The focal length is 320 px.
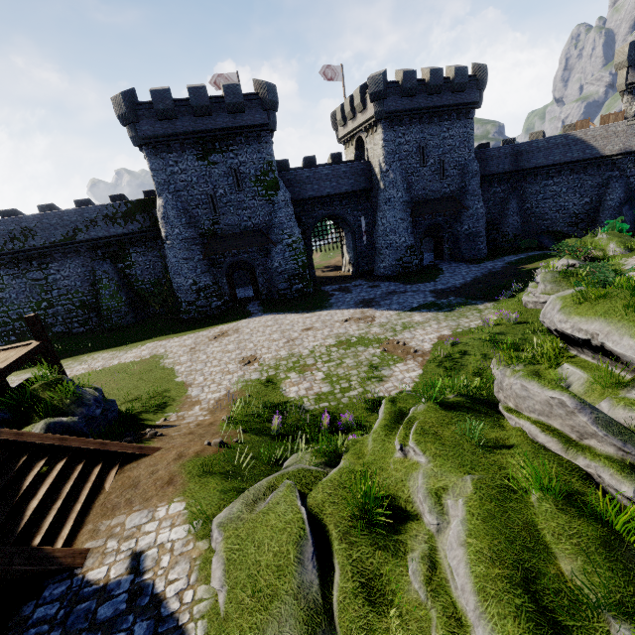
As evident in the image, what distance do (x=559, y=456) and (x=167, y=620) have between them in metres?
6.85

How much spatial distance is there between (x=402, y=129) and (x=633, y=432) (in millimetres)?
30262

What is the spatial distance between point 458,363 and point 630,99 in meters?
36.3

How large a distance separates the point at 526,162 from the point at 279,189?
1029 inches

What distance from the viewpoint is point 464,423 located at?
22.4ft

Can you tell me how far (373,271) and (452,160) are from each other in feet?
42.8

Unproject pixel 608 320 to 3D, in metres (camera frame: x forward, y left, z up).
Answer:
(7.84, -7.19, -0.09)

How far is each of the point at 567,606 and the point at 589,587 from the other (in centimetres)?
35

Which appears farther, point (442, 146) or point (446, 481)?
point (442, 146)

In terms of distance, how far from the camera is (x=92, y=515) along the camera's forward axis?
669 cm

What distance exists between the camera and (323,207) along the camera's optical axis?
105 feet

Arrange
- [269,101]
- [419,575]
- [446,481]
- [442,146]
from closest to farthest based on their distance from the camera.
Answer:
[419,575], [446,481], [269,101], [442,146]

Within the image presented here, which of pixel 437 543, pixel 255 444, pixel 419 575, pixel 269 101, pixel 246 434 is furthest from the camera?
pixel 269 101

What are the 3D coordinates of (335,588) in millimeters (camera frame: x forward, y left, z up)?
(4492, -260, -3839)

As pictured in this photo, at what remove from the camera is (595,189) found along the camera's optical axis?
30531 millimetres

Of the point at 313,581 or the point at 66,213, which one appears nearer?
the point at 313,581

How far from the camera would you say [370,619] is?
415cm

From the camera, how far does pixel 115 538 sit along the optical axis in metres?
6.10

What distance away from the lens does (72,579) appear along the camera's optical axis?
5449mm

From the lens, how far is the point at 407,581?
4.45 m

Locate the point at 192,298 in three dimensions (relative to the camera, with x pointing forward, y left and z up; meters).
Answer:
(27.08, 10.62, 1.65)

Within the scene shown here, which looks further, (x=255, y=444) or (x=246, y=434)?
(x=246, y=434)

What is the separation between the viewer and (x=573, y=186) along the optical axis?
31531 mm
